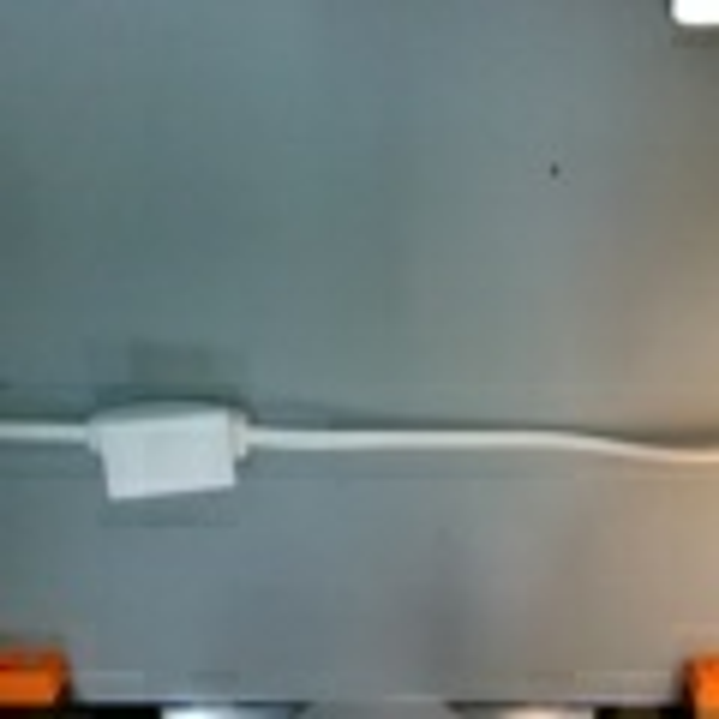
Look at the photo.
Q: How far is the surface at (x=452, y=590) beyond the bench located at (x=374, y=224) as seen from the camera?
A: 5.4 centimetres
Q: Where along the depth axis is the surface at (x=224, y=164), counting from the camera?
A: 31.0 centimetres
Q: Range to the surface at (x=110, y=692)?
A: 39.0 centimetres
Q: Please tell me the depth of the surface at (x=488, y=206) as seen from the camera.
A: 31.4 centimetres
